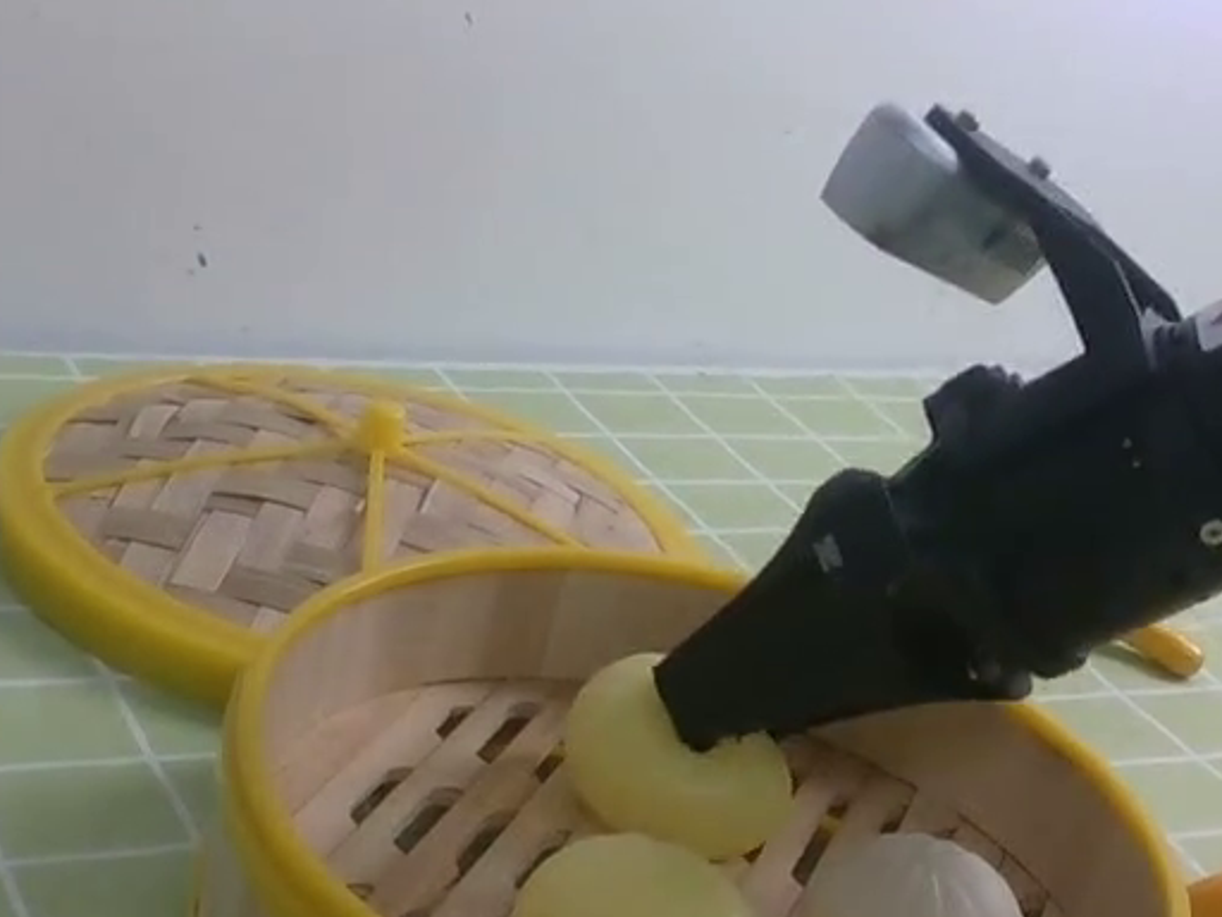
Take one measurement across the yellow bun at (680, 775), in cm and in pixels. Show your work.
Physical size ~ 5.7 cm
Edge pixels: (575, 700), (767, 837)
Apparent size = sqrt((767 - 575)**2 + (837 - 700)**2) = 236 px
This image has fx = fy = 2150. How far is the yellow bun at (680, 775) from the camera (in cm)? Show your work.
Distance from the camera = focal length * physical size / apparent size = 2150 * 5.7 / 236 = 51.9 cm
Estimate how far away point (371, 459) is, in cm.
65.6
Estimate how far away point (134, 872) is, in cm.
51.1
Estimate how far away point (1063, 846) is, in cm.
53.5
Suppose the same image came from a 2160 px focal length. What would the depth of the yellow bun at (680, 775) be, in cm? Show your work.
Distance from the camera = focal length * physical size / apparent size = 2160 * 5.7 / 236 = 52.2 cm
